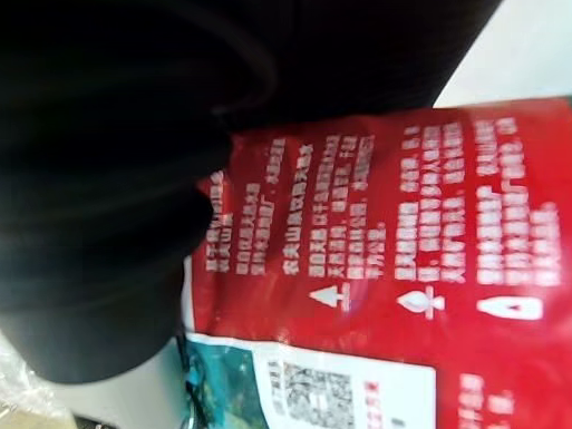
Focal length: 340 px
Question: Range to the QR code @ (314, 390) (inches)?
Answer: 2.4 in.

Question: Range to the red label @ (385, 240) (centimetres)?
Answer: 5.9 cm.

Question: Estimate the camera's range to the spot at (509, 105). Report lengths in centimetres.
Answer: 6.5 cm.

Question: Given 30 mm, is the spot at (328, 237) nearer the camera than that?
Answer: No.

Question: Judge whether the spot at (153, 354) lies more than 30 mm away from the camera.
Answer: Yes.

